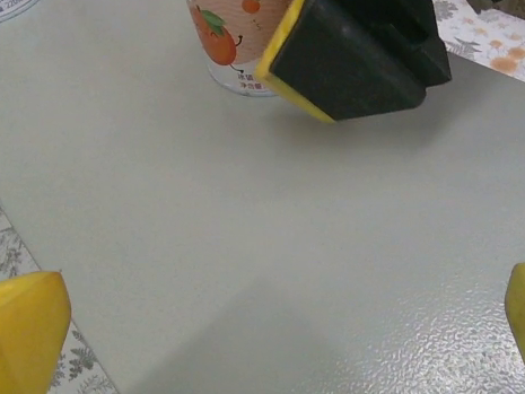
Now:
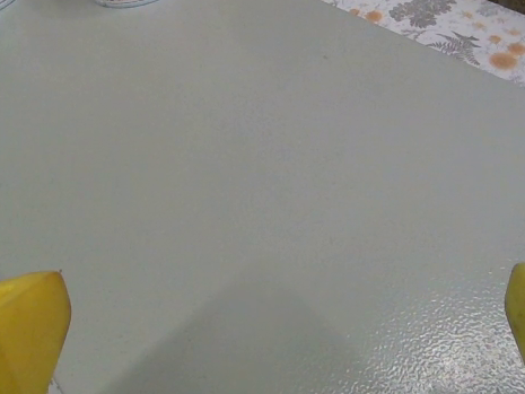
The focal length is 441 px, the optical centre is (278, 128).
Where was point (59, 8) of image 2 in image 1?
[76, 10]
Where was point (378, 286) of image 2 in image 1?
[370, 248]
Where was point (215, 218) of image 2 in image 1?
[221, 192]
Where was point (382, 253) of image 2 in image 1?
[373, 220]
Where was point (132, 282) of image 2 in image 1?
[146, 248]
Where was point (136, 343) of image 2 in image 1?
[150, 299]
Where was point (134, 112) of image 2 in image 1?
[147, 101]
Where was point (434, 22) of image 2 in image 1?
hidden
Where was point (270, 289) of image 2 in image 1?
[271, 252]
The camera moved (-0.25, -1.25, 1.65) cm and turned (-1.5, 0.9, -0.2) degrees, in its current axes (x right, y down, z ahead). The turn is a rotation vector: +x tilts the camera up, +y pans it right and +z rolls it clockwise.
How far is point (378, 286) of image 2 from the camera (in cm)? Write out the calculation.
In image 1: (370, 248)
Lens distortion: small
With the camera's turn undone = (370, 248) rotated by (1.5, -0.9, 0.2) degrees = (362, 236)
Parallax in y = 236 - 286 = -50 px
Pixels from centre = 236 - 128 = 108 px
Depth = (focal length * move down - pixels from centre * move ahead) / parallax = (441 * (-1.25) - 108 * 1.65) / (-50) = (-551.25 - 178.2) / (-50) = -729.45 / (-50) = 14.6 cm
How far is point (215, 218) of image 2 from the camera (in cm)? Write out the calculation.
In image 1: (221, 192)
Lens distortion: small
With the camera's turn undone = (221, 192) rotated by (1.5, -0.9, 0.2) degrees = (214, 180)
Parallax in y = 180 - 218 = -38 px
Pixels from centre = 180 - 128 = 52 px
Depth = (focal length * move down - pixels from centre * move ahead) / parallax = (441 * (-1.25) - 52 * 1.65) / (-38) = (-551.25 - 85.8) / (-38) = -637.05 / (-38) = 16.8 cm
